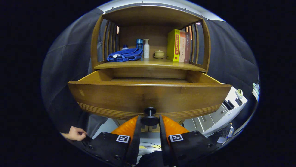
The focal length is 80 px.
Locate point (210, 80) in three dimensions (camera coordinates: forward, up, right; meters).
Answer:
(0.252, 0.029, 0.257)

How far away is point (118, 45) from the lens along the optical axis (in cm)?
50.1

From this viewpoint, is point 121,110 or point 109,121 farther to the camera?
point 109,121

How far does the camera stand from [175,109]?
0.155 meters

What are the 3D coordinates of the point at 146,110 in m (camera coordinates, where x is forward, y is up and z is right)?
(0.148, -0.056, -0.007)

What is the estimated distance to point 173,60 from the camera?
460 millimetres

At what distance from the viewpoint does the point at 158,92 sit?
0.434ft

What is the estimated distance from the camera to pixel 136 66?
28.7 cm

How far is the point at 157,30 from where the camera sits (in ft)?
1.552

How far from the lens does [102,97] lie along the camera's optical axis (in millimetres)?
140

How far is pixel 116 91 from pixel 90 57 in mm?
935

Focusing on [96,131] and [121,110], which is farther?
[96,131]

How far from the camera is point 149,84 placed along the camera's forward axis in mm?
127

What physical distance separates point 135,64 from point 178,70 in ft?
1.015

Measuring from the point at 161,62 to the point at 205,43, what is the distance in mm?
280

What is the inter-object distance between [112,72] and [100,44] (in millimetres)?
765

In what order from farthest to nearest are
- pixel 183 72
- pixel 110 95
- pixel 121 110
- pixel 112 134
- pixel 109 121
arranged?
pixel 109 121
pixel 183 72
pixel 121 110
pixel 110 95
pixel 112 134

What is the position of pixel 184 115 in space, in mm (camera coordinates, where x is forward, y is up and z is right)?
(161, -81, 84)

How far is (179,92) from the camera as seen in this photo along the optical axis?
0.134 m

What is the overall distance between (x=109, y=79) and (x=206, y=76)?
524 mm

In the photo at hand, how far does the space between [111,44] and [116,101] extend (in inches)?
18.86

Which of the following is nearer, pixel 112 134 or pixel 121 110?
pixel 112 134

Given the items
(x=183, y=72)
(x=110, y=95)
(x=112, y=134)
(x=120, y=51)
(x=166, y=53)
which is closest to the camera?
(x=112, y=134)
